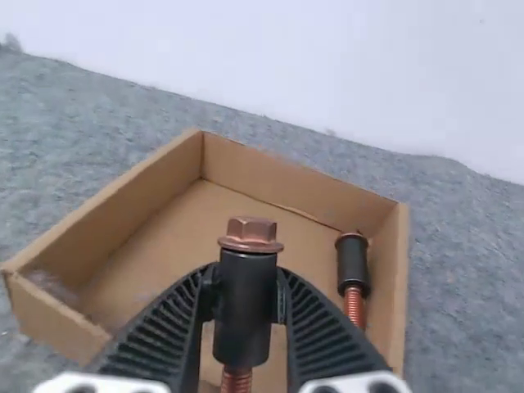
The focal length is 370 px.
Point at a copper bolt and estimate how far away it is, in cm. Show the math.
Location: (250, 233)
Edges: (250, 251), (252, 217)
Size in pixels = √((252 − 250)² + (251 − 217)²) = 34 px
True size ≈ 1.1 cm
Depth = focal length × true size ÷ size in pixels = 370 × 1.1 ÷ 34 = 12.0 cm
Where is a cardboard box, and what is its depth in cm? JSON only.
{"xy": [151, 227], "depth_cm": 30.5}
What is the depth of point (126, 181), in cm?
26.3
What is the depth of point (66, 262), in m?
0.231
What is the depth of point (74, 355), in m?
0.204
